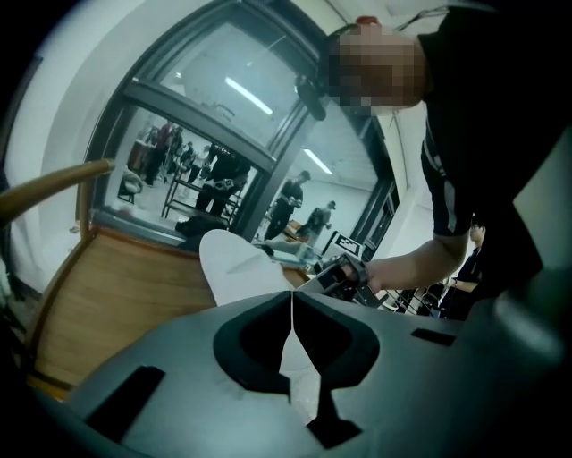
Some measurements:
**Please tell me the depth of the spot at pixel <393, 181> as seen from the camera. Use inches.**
65.1 in

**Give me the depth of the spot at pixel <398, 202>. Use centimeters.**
211.4 cm

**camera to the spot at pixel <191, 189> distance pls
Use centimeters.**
68.3 cm

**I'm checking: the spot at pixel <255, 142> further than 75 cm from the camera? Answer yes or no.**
no

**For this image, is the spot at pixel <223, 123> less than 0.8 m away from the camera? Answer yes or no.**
yes

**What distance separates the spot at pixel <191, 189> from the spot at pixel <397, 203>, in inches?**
120.4 in

